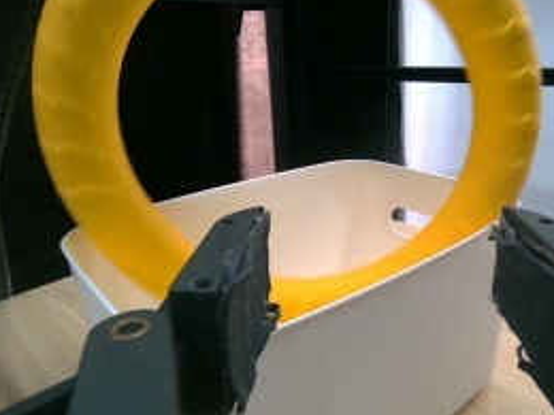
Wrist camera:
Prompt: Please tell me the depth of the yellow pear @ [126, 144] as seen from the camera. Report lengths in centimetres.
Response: I can't spot any yellow pear.

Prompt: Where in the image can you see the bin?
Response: [361, 367]

